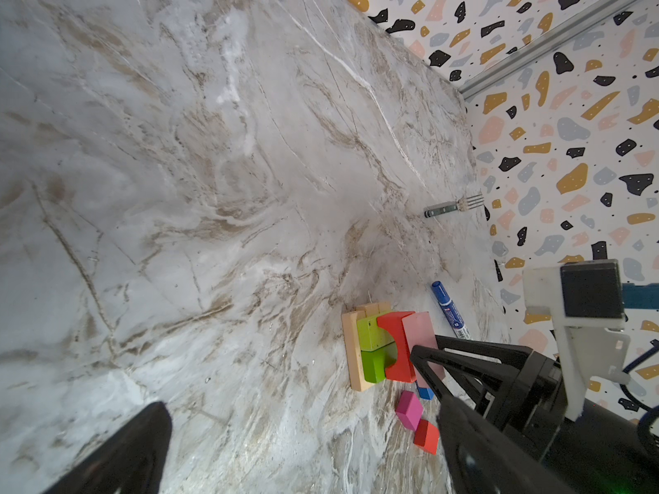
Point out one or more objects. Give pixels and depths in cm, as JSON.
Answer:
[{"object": "blue-capped marker pen", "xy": [448, 310], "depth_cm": 45.6}, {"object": "red arched block", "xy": [403, 348], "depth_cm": 27.3}, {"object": "tower", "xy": [365, 350], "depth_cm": 29.0}]

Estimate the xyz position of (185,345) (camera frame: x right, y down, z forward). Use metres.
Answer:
(-0.104, 0.066, 0.189)

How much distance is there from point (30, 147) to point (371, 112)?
37.6cm

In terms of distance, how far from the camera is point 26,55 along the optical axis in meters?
0.157

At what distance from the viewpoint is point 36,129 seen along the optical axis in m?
0.154

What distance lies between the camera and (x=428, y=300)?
44.2 centimetres

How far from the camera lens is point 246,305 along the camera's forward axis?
0.228m

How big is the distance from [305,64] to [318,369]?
318mm

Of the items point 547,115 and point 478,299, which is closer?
point 478,299

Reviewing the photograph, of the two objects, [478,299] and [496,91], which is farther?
[496,91]

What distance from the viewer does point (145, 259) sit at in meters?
0.181

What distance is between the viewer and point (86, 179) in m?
0.166

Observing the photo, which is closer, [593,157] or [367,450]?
[367,450]

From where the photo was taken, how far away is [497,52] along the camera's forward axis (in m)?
0.672

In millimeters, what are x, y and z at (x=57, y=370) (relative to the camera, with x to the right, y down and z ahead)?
(-153, 64, 141)

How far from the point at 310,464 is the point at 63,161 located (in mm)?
288

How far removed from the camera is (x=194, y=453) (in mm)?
181

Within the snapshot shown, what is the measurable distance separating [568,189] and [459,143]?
0.251 metres
